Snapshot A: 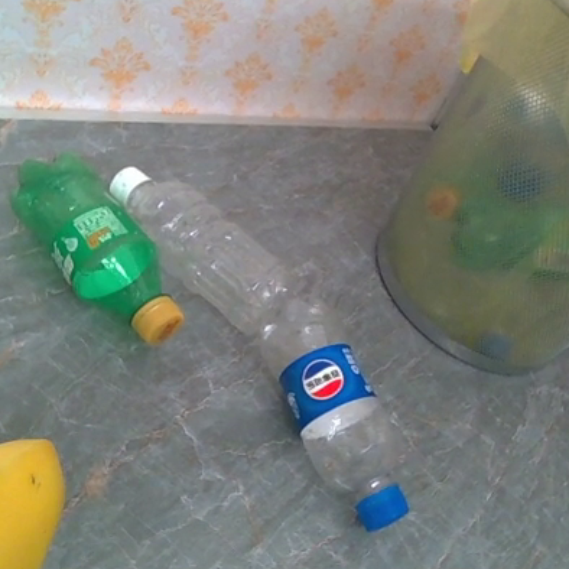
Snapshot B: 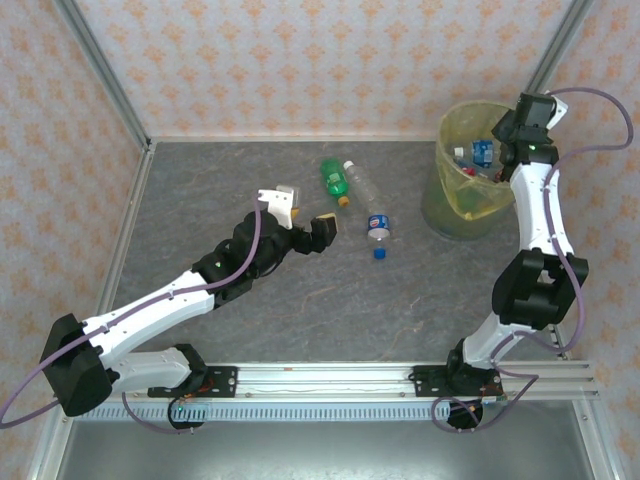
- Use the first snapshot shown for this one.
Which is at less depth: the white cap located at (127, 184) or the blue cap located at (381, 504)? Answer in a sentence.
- The blue cap is the nearer one.
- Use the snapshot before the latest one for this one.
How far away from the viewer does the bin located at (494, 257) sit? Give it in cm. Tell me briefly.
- 43.8 cm, roughly.
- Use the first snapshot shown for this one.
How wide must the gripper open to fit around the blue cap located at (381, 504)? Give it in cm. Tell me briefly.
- About 2.0 cm, judging by the image.
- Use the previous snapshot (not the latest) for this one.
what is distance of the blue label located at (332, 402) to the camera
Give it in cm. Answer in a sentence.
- The depth is 36.0 cm.
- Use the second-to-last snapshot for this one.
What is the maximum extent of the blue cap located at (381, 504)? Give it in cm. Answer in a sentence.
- I'd say 3.2 cm.
